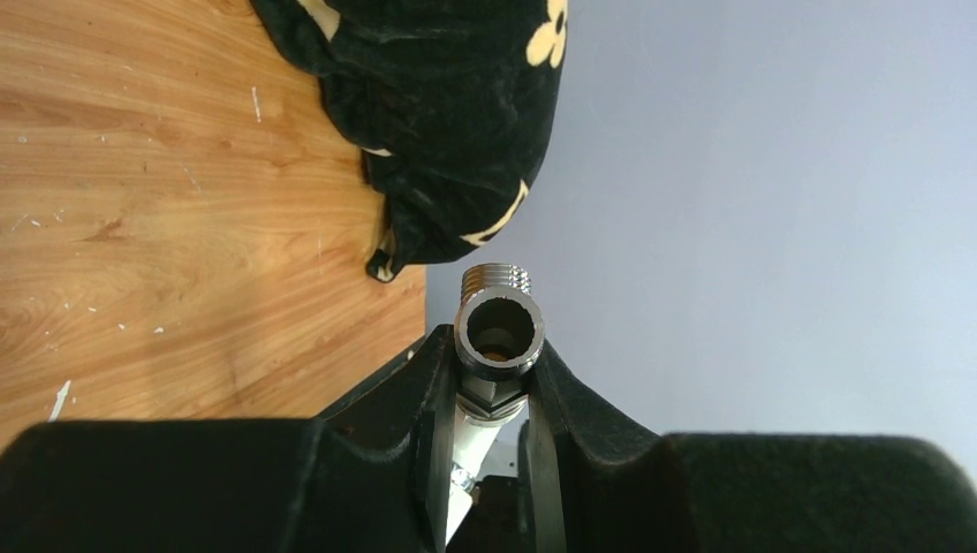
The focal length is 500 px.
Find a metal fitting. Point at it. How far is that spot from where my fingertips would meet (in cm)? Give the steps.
Where the fingertips would meet: pixel (494, 343), depth ≈ 14.9 cm
Metal fitting: pixel (500, 317), depth ≈ 13.2 cm
Ahead = object depth − fingertip depth = 13.2 − 14.9 = -1.7 cm
Right of the fingertips ≈ 0.2 cm
Down from the fingertips ≈ -0.9 cm
Straight-line distance = √(ahead² + right² + down²) = √((-1.7)² + 0.2² + (-0.9)²) = 1.9 cm
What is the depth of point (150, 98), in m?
0.30
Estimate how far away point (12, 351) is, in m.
0.24
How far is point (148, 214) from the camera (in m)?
0.30
